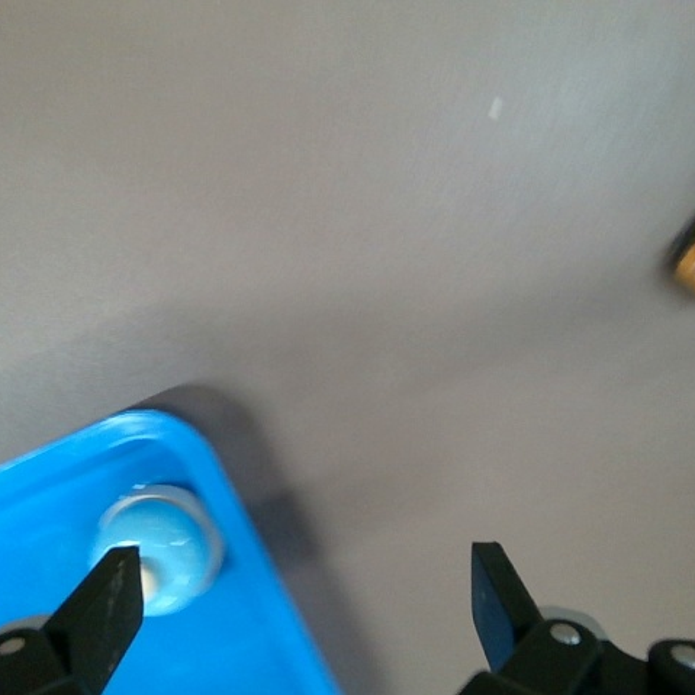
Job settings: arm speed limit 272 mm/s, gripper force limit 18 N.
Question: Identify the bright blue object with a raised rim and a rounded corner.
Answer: It looks like a plastic tray.

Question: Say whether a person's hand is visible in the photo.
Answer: No, there's no hand in view.

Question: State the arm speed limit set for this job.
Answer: The arm speed limit is 272 mm/s.

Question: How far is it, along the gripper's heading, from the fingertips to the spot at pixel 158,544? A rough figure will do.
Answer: 99 mm

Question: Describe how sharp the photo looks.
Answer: The photo is somewhat soft and blurry, with little fine detail on the surface.

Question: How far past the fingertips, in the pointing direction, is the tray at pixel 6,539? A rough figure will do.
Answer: 137 mm

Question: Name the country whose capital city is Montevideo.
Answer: Montevideo is the capital of Uruguay.

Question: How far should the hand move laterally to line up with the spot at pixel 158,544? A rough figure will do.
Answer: Left by 76 mm

